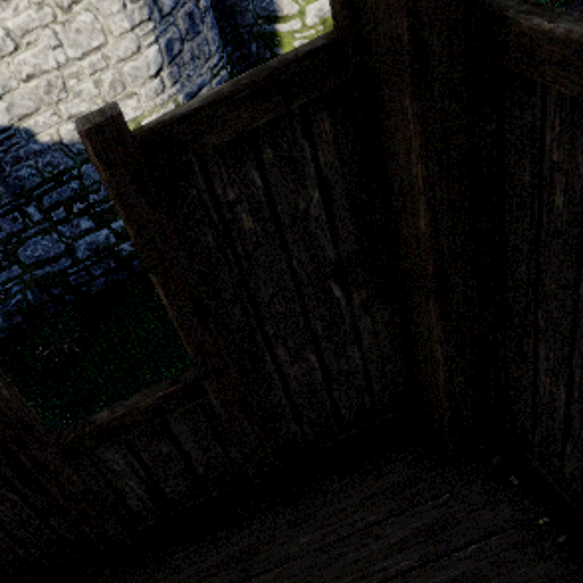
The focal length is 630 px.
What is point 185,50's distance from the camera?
16.6m

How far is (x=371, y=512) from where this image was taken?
3273mm

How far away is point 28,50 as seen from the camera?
569 inches

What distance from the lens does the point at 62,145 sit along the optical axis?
15.6 meters

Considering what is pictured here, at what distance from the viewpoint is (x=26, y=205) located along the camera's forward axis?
15897 millimetres

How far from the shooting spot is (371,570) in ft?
9.89

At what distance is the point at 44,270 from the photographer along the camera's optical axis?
16858 millimetres

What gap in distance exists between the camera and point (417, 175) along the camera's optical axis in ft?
7.98

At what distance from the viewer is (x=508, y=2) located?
2.17 metres

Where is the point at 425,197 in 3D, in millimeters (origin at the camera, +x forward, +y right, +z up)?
(2478, 448, 296)
